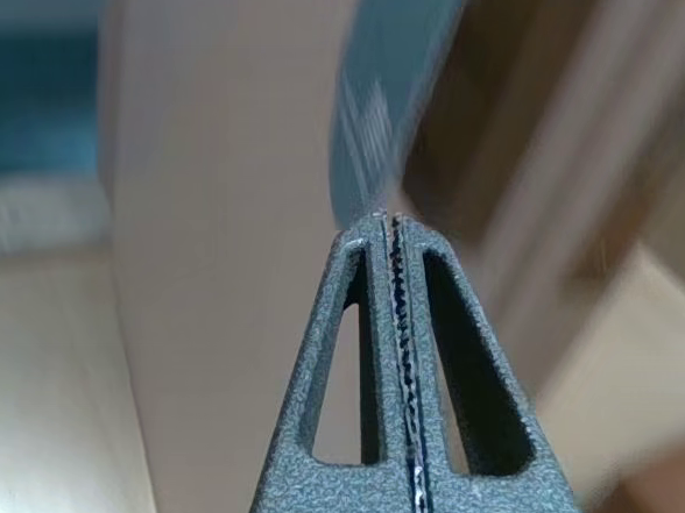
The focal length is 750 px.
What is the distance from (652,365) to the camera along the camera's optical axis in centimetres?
96.6

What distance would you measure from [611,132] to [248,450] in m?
0.478

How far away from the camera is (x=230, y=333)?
0.685 metres

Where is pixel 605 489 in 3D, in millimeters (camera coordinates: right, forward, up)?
(249, 718, -223)

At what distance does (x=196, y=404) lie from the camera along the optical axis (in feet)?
2.733

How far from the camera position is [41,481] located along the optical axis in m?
1.118

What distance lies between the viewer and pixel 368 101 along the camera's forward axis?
30.4cm

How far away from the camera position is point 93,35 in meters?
2.125

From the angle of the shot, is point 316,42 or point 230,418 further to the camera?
point 230,418

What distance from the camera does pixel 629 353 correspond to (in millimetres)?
974

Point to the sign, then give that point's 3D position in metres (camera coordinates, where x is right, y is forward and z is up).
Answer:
[400,61], at (0.020, 0.276, 0.070)

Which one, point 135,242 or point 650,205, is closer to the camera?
point 650,205

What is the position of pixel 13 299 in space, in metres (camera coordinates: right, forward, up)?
(-0.604, 1.354, -0.080)

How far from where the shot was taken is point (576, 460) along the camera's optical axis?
817 mm

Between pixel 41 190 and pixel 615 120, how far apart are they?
151.2 centimetres

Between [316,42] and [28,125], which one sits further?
[28,125]

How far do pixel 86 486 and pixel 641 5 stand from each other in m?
1.089

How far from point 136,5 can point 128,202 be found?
31.0cm
